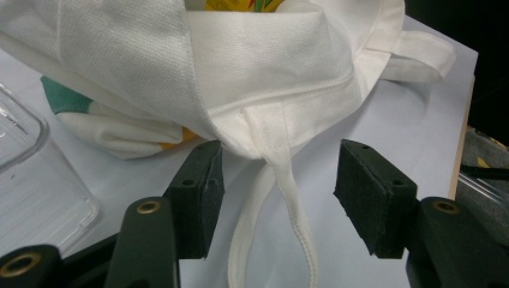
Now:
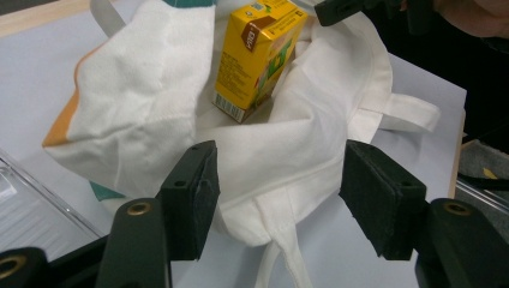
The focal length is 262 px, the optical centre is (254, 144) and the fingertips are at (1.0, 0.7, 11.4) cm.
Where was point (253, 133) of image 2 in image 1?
[247, 20]
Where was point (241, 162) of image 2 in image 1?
[229, 55]
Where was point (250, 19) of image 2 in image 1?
out of view
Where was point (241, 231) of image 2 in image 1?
[227, 139]
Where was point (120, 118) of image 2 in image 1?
out of view
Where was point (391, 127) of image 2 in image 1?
[398, 78]
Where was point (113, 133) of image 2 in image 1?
out of view
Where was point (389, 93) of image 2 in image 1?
[399, 30]
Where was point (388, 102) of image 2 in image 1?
[398, 40]
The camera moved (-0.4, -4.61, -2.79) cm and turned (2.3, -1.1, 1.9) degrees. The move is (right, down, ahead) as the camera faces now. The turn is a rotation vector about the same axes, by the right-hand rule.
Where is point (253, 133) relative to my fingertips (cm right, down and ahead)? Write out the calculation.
Match in image 1: (247, 20)
Lens distortion: small
With the camera's turn undone = (247, 20) rotated by (-2.3, 1.1, -1.9) degrees = (248, 33)
Disparity in y = 33 - 133 = -100 px
Pixels from centre = 33 - 144 = -111 px
Depth = (focal length * move down - pixels from centre * move ahead) / disparity = (262 * (-4.61) - (-111) * (-2.79)) / (-100) = (-1207.82 - 309.69) / (-100) = -1517.51 / (-100) = 15.2 cm
Right of the camera = (x - centre x) * depth / focal length = (253 - 254) * 15.2 / 262 = -0.1 cm
Down from the camera = (y - centre y) * depth / focal length = (133 - 144) * 15.2 / 262 = -0.6 cm
Offset = (right, down, depth) - fingertips = (-0.1, -0.6, 15.2) - (1.0, 0.7, 11.4) = (-1.1, -1.3, 3.8) cm
Is that point where the fingertips would close? no
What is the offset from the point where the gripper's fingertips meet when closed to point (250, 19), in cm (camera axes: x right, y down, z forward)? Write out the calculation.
Match in image 1: out of view, so can't triangulate
Depth ≈ 20.1 cm
Right of the camera = (x - centre x) * depth / focal length = (250 - 254) * 20.1 / 262 = -0.3 cm
Down from the camera = (y - centre y) * depth / focal length = (19 - 144) * 20.1 / 262 = -9.6 cm
Offset = (right, down, depth) - fingertips = (-0.3, -9.6, 20.1) - (1.0, 0.7, 11.4) = (-1.3, -10.3, 8.7) cm
Is that point where the fingertips would close? no
